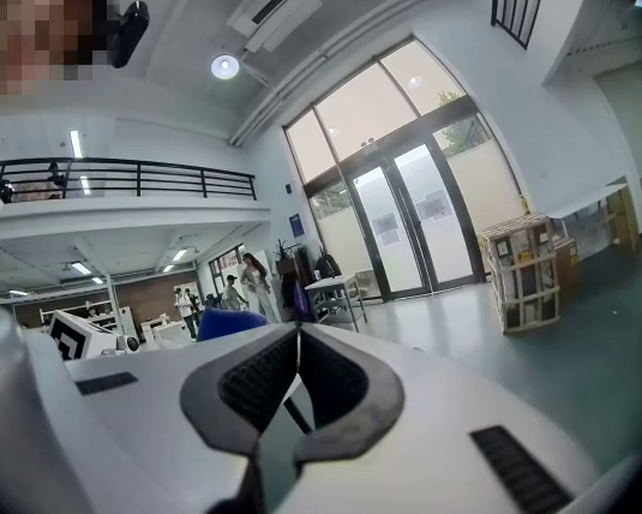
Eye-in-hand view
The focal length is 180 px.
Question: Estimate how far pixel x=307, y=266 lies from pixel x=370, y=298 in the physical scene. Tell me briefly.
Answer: About 1.32 m apart.

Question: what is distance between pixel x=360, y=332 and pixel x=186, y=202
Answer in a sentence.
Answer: It comes to 3.40 m.

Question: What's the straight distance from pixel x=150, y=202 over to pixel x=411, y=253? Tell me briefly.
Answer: Looks like 4.24 m.

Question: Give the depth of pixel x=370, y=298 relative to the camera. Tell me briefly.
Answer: 3.39 m or so.

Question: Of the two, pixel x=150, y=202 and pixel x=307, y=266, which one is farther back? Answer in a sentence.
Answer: Pixel x=307, y=266 is the farther one.

